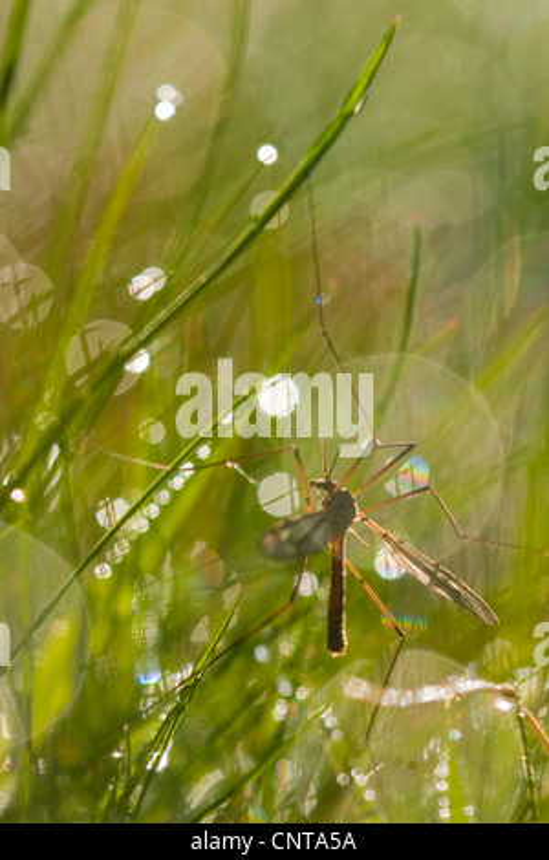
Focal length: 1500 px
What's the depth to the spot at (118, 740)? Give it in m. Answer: It's about 0.156 meters away.
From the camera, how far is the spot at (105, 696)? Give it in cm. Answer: Roughly 15.9 centimeters.
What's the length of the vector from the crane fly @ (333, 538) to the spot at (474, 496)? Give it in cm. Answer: About 2.5 centimeters apart.
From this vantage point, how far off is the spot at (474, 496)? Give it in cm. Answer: About 20.3 centimeters from the camera.
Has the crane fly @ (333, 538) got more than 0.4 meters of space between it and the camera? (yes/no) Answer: no
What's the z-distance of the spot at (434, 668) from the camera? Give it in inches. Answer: The camera is 7.0 inches from the spot at (434, 668).
